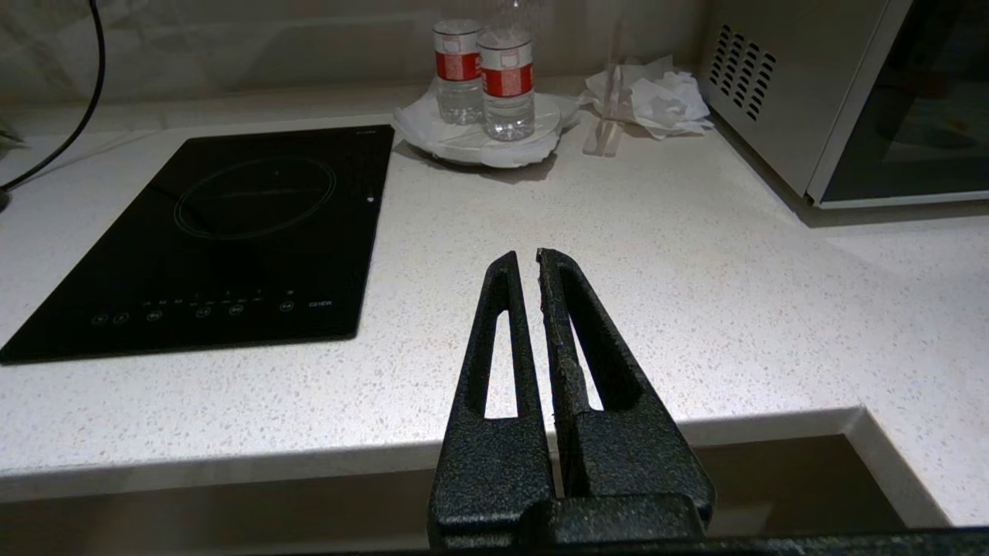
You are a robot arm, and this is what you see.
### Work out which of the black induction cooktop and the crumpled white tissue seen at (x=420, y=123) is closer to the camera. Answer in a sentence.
Between the black induction cooktop and the crumpled white tissue seen at (x=420, y=123), the one more in the foreground is the black induction cooktop.

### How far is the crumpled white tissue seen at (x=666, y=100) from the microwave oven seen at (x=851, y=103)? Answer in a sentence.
Measured point to point, the crumpled white tissue seen at (x=666, y=100) and the microwave oven seen at (x=851, y=103) are 10.4 inches apart.

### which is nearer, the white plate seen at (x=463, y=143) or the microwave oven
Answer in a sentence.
Of the white plate seen at (x=463, y=143) and the microwave oven, the camera is closer to the microwave oven.

